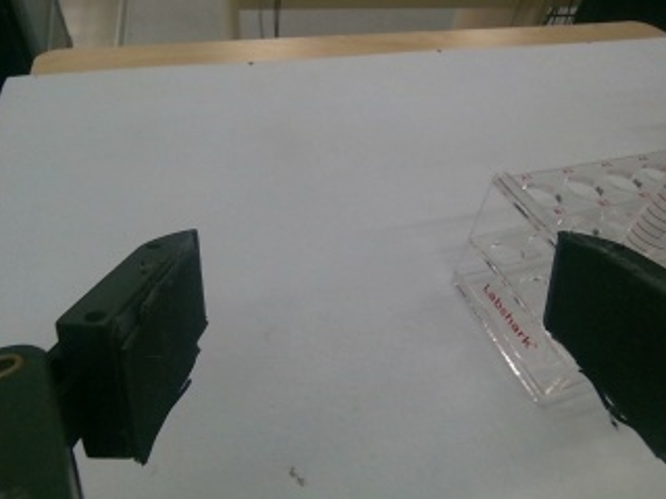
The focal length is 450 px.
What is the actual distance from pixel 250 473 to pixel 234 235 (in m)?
0.133

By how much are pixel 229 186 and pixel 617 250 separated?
244 mm

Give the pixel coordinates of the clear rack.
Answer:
(510, 306)

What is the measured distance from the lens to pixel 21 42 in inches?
46.18

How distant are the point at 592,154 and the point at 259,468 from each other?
34.1cm

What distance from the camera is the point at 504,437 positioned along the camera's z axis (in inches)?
7.70

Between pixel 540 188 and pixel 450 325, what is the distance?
8.0 centimetres

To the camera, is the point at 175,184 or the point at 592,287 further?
the point at 175,184

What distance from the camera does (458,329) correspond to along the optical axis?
0.764 ft

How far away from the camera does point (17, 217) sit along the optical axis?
0.259 metres

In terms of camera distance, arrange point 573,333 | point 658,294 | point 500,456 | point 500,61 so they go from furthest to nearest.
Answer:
point 500,61
point 500,456
point 573,333
point 658,294

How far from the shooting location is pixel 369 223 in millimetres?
282

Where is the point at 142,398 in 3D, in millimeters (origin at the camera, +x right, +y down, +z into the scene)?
(-30, 24, 71)

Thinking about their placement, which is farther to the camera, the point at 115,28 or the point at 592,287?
the point at 115,28

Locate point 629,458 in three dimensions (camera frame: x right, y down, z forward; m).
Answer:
(0.128, 0.090, 0.194)

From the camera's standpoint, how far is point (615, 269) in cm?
8.3

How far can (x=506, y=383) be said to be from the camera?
0.700 ft

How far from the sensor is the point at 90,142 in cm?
31.5
